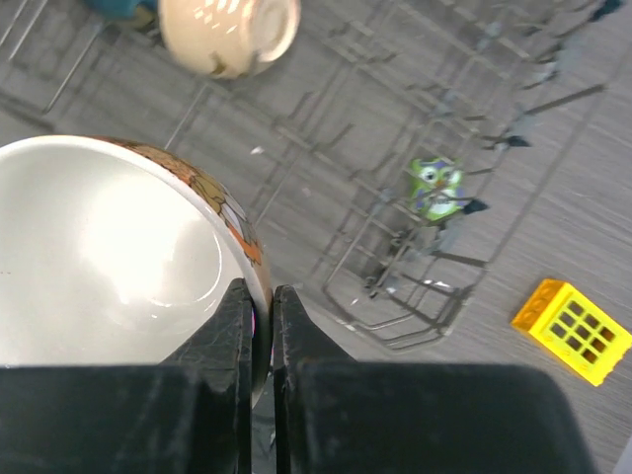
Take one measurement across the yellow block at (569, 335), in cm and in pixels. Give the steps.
Real size: about 6.5 cm
Edge pixels: (555, 355), (594, 304)
Apparent size = sqrt((594 - 555)^2 + (355 - 304)^2) = 64 px
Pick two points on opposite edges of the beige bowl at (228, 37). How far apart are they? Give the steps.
Real size: about 10.2 cm
Edge pixels: (164, 39), (292, 39)
Apparent size = 292 - 164 = 128 px
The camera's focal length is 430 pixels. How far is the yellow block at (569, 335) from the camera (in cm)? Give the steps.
Distance = focal length * real size / apparent size = 430 * 6.5 / 64 = 43.7 cm
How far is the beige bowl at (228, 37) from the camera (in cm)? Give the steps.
Distance = focal length * real size / apparent size = 430 * 10.2 / 128 = 34.3 cm
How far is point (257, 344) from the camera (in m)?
0.113
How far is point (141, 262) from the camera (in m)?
0.180
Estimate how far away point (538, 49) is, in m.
0.442
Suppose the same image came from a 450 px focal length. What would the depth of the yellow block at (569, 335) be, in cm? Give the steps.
Distance = focal length * real size / apparent size = 450 * 6.5 / 64 = 45.7 cm
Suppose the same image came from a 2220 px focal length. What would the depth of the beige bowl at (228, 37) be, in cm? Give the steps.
Distance = focal length * real size / apparent size = 2220 * 10.2 / 128 = 176.9 cm
